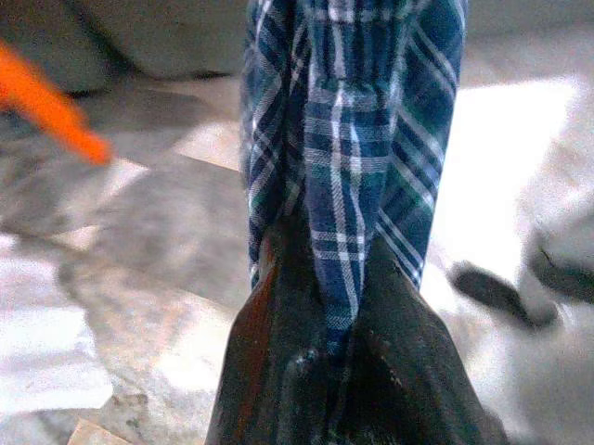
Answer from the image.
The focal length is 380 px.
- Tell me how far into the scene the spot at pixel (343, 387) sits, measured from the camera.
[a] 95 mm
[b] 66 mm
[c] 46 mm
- [b] 66 mm
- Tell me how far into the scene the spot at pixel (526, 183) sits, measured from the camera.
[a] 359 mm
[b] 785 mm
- [b] 785 mm
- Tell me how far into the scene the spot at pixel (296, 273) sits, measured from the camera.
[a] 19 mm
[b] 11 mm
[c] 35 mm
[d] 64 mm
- [d] 64 mm
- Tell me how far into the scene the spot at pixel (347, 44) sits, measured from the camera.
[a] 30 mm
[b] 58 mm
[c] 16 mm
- [b] 58 mm
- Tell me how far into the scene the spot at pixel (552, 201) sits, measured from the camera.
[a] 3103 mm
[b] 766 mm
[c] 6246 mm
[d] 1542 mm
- [b] 766 mm
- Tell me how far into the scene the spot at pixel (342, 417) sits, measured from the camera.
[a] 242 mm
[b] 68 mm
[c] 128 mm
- [b] 68 mm
